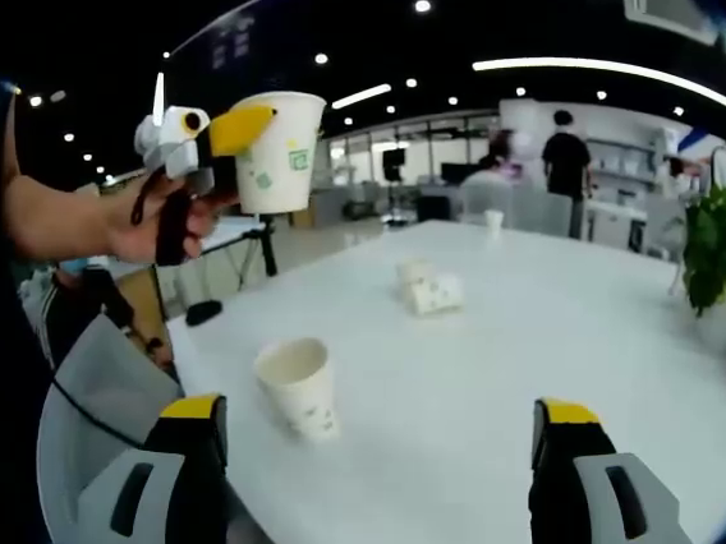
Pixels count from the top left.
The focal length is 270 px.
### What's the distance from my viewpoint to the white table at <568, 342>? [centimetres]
Approximately 32.1 centimetres.

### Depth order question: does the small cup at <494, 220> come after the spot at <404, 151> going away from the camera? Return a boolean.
False

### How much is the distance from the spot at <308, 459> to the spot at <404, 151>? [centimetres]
Just about 492.7 centimetres.

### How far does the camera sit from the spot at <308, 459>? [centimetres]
21.8 centimetres from the camera.

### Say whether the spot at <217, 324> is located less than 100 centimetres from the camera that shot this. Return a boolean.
True

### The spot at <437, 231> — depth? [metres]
Roughly 1.079 metres.

